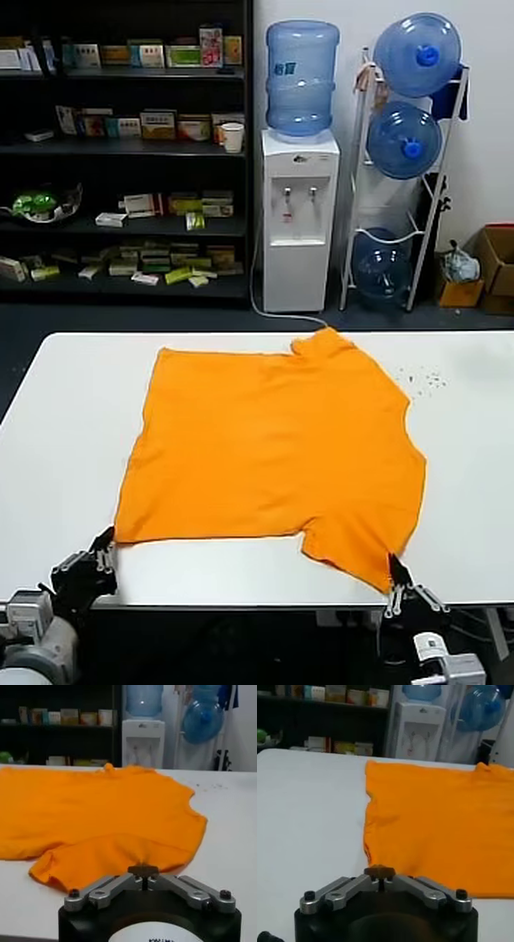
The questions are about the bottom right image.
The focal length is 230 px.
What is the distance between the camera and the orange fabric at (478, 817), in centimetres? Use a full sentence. Relative to the camera, the orange fabric at (478, 817) sits at a depth of 41.8 cm.
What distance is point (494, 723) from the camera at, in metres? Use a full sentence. The depth of point (494, 723) is 1.567 m.
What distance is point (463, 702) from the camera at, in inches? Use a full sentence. Looking through the camera, point (463, 702) is about 63.5 in away.
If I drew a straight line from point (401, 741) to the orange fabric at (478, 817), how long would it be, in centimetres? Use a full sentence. The distance from point (401, 741) to the orange fabric at (478, 817) is 130.4 cm.
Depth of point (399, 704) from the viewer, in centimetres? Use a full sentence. The depth of point (399, 704) is 156.3 cm.
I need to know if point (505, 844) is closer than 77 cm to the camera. Yes.
